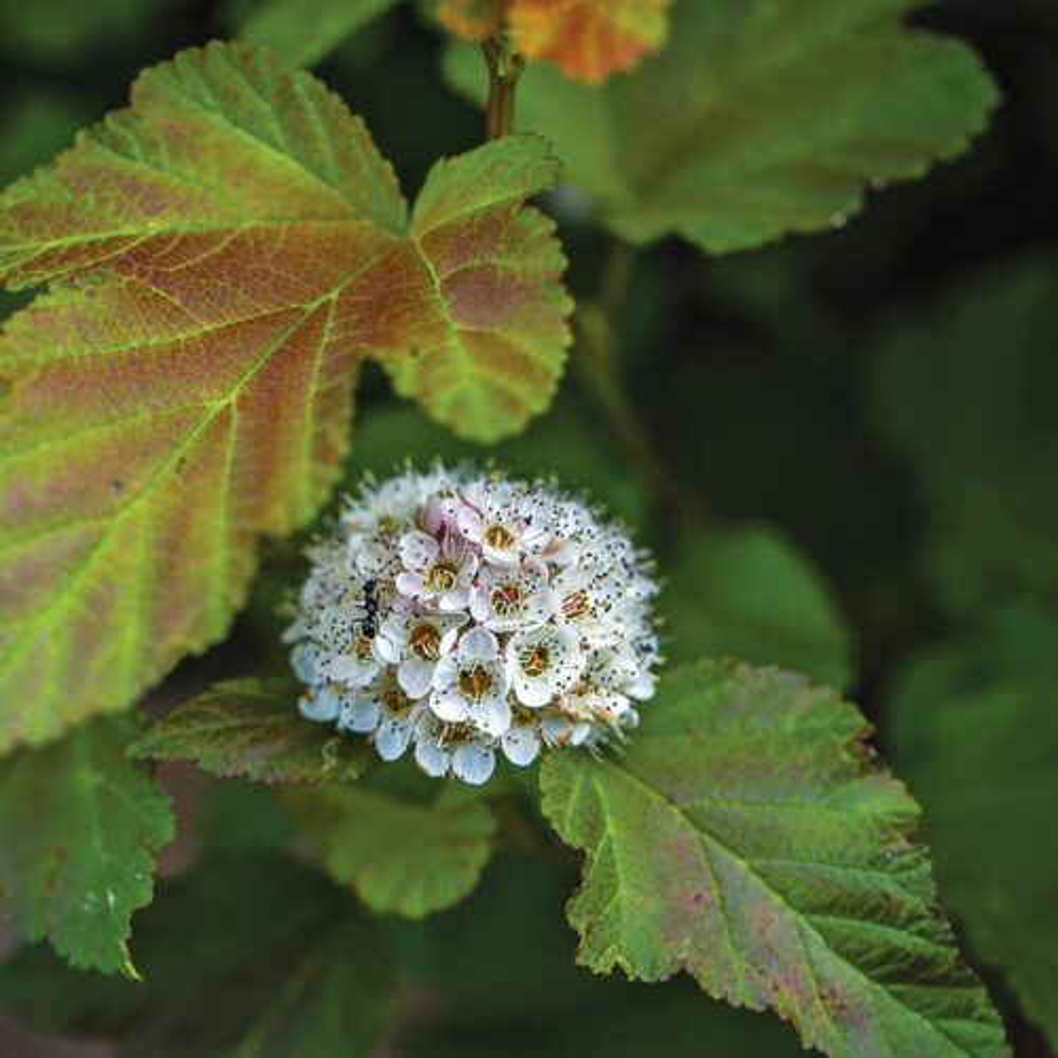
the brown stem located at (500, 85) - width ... 0.3 centimetres
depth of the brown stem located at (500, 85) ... 23.2 centimetres
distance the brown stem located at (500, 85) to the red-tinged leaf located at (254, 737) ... 8.8 centimetres
